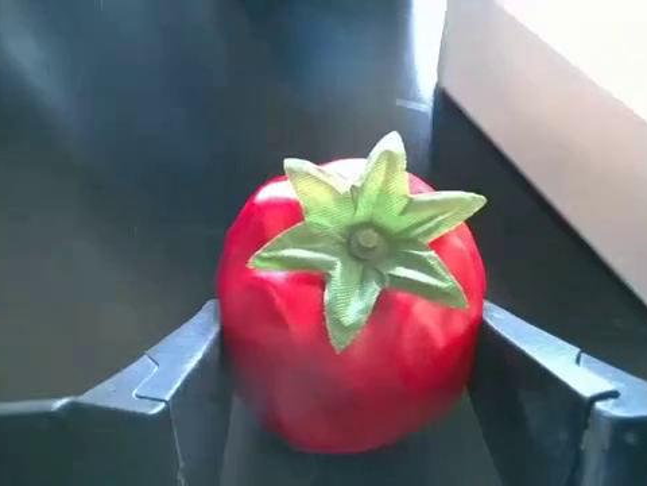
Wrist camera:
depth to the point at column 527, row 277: 16.5 centimetres
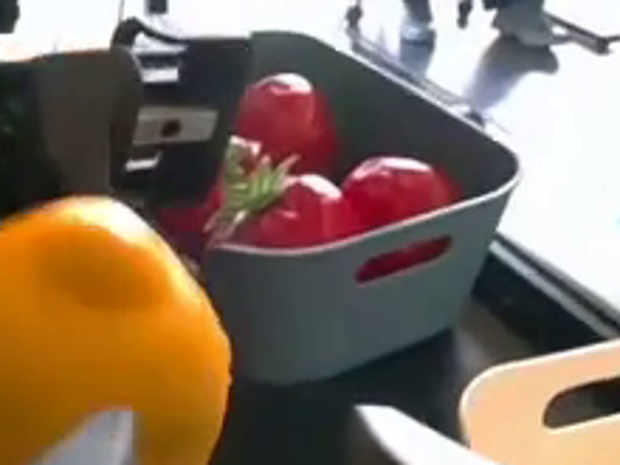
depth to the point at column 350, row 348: 38.2 centimetres
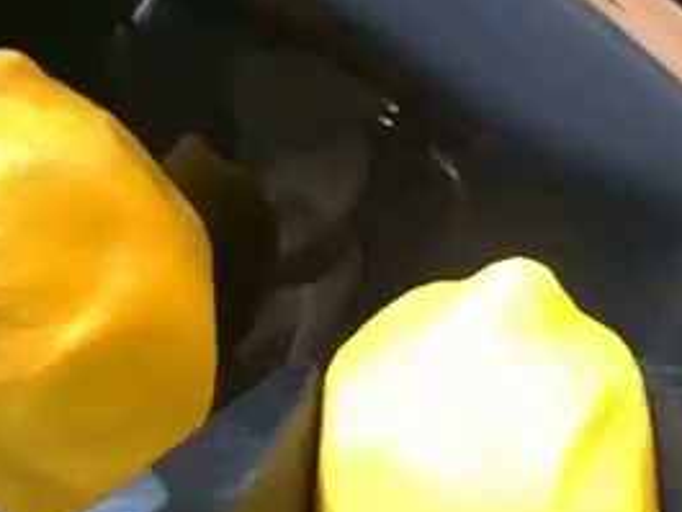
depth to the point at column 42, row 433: 12.5 centimetres
